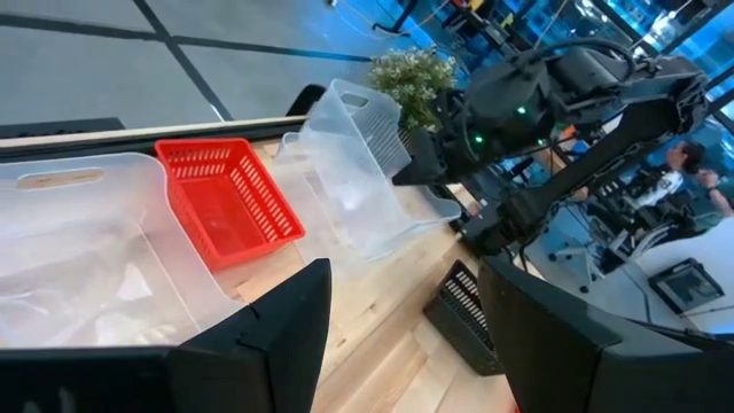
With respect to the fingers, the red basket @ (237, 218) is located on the left.
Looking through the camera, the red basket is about 0.46 meters away.
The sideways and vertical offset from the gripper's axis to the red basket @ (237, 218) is 0.18 meters left and 0.11 meters down.
